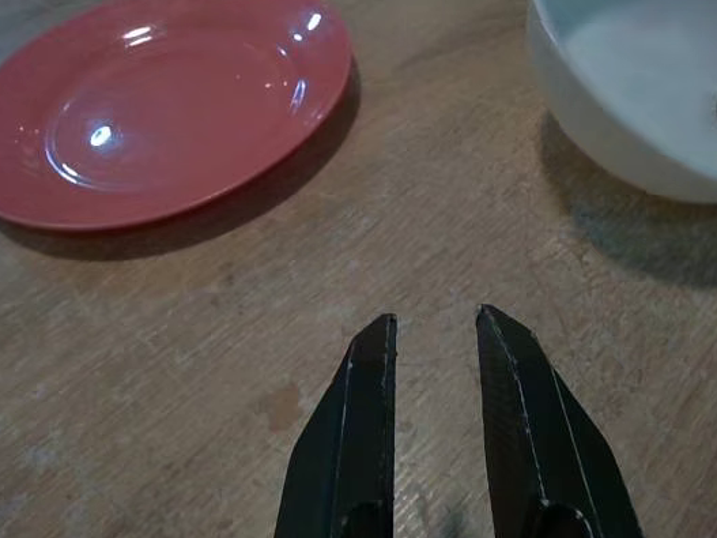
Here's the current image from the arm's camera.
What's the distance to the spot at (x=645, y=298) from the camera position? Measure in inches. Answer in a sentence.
Looking through the camera, the spot at (x=645, y=298) is about 8.0 inches away.

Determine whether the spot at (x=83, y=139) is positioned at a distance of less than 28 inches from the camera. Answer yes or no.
Yes

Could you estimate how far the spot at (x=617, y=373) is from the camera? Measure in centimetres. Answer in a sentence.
Measured from the camera, the spot at (x=617, y=373) is 18.7 centimetres away.

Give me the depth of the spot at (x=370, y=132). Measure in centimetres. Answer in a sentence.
The distance from the camera to the spot at (x=370, y=132) is 28.3 centimetres.

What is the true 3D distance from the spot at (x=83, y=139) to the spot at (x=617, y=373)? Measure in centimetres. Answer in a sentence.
Between the spot at (x=83, y=139) and the spot at (x=617, y=373), the distance is 28.5 centimetres.

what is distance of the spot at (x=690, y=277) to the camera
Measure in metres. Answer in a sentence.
The camera sees the spot at (x=690, y=277) at a depth of 0.206 metres.

